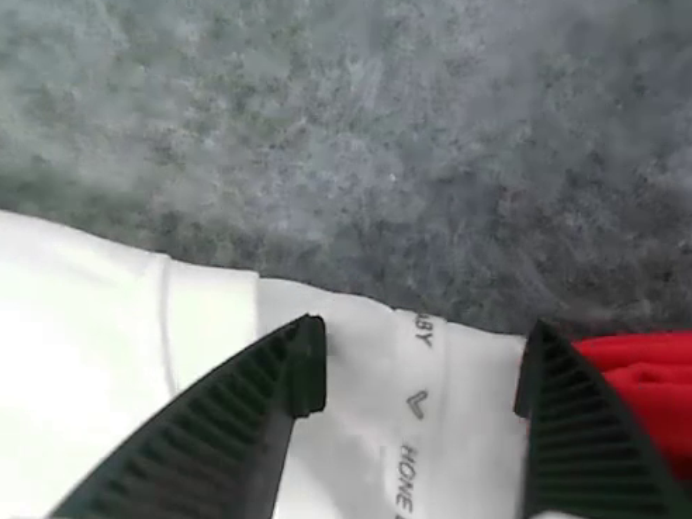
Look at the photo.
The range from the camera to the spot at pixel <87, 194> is 0.140 metres.
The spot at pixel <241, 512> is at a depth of 0.088 metres.
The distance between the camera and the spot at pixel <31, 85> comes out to 0.138 metres.
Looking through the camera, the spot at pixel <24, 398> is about 0.126 metres away.
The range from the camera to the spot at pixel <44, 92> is 0.138 metres.
